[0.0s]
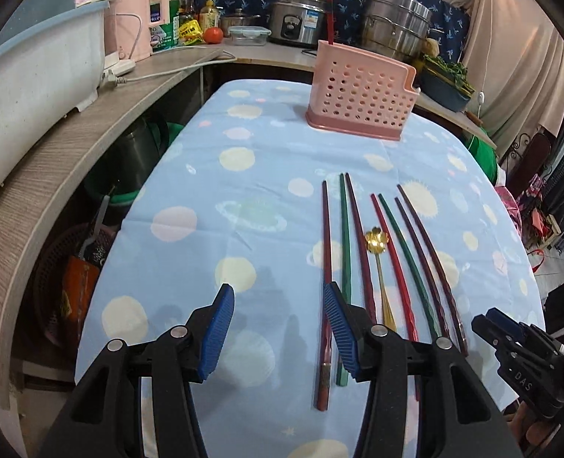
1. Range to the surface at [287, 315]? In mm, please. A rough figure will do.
173 mm
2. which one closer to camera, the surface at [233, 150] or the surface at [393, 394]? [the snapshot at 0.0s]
the surface at [393, 394]
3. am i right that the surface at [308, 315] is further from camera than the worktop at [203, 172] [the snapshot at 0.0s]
no
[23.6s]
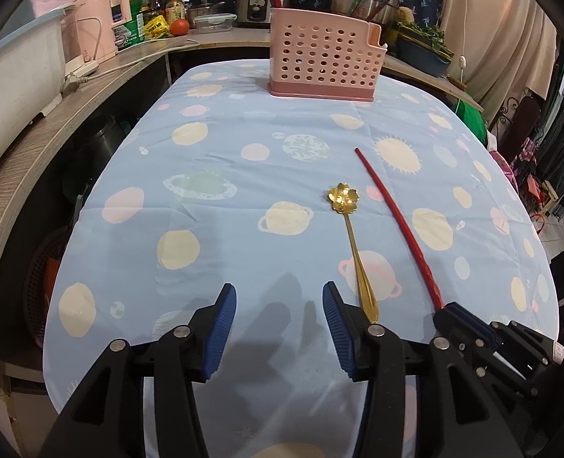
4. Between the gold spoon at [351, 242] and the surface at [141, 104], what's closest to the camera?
the gold spoon at [351, 242]
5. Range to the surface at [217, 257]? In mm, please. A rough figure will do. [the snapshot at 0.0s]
194 mm
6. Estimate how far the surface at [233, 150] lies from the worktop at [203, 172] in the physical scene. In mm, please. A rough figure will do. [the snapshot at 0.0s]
56 mm
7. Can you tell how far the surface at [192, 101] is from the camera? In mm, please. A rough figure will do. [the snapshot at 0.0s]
566 mm
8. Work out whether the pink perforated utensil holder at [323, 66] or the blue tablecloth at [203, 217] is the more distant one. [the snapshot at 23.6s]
the pink perforated utensil holder
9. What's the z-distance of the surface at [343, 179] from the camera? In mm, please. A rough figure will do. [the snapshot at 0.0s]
273 mm
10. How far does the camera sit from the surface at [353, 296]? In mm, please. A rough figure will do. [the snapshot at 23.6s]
151 mm
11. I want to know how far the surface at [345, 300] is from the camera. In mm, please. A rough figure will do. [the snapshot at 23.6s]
149 mm
